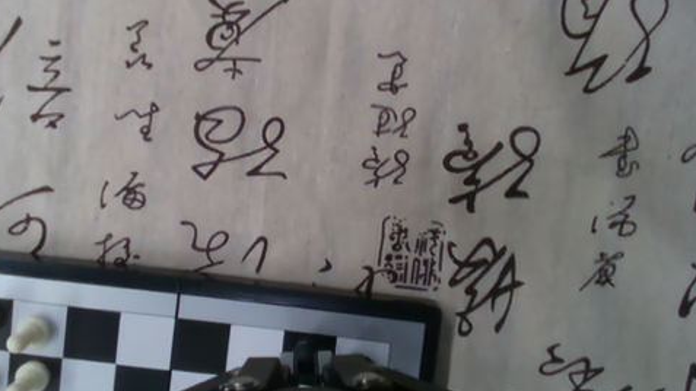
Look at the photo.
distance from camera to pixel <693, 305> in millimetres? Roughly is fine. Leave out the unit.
295

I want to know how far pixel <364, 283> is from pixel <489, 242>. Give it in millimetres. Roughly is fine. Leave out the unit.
57

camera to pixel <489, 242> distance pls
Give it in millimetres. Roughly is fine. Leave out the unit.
289

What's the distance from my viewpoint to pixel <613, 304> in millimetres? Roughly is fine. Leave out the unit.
293

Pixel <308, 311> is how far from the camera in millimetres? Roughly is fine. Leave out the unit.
276

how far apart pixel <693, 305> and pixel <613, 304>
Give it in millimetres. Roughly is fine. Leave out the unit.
35

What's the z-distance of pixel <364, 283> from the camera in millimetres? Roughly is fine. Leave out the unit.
289

